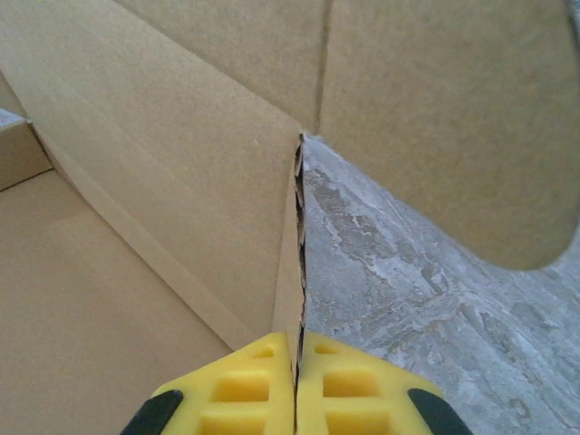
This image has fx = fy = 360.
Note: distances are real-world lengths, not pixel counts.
The distance from the point at column 148, row 311 to the point at column 176, row 353 is 0.04 metres.
The distance from the point at column 132, row 368 to the point at column 327, row 199 is 0.21 metres.
The distance from the point at column 379, row 386 to the point at column 339, row 211 is 0.27 metres.
The point at column 379, row 386 sits 0.07 metres from the camera.
The point at column 132, row 368 lies at roughly 0.23 metres from the camera.
The camera sees the point at column 339, row 211 at a depth of 0.33 metres.
Looking at the point at column 321, row 314 and the point at column 327, row 199, the camera sits closer to the point at column 321, row 314.
The camera depth at the point at column 176, row 353 is 0.24 metres.
